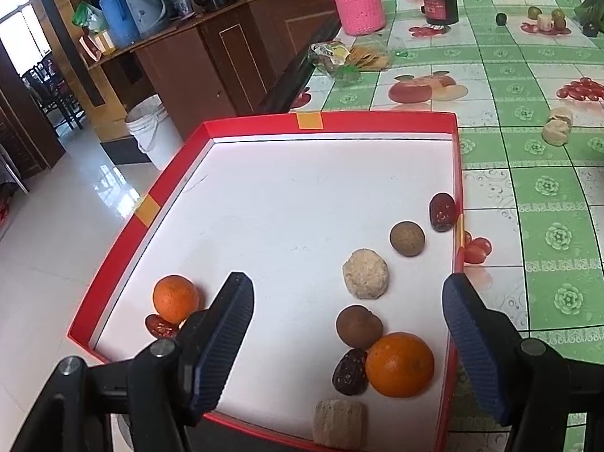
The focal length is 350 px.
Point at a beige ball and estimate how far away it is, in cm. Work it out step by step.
Location: (365, 273)
Edges: (365, 248), (365, 299)
Size in the image = 299 - 248 = 51 px
True size ≈ 3.1 cm
Depth = focal length * true size / size in the image = 350 * 3.1 / 51 = 21.3 cm
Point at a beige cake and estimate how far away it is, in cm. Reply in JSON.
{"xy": [339, 423], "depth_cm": 13.7}
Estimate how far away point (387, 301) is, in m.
0.20
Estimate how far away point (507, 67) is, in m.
0.38
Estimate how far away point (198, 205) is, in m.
0.30
